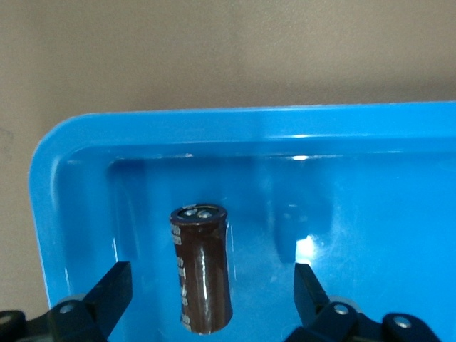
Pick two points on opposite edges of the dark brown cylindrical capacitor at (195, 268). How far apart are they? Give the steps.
True size ≈ 2.5 cm
Edges: (178, 270), (227, 267)
Size in pixels = √((227 - 178)² + (270 - 267)²) = 49 px
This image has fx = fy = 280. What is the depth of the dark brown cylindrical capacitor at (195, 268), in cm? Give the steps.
Distance from the camera = focal length · true size / size in pixels = 280 · 2.5 / 49 = 14.3 cm
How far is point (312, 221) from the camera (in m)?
0.155
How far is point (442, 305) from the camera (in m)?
0.160
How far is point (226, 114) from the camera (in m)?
0.117
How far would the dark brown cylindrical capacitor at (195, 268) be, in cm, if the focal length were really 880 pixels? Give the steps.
Distance from the camera = focal length · true size / size in pixels = 880 · 2.5 / 49 = 44.9 cm
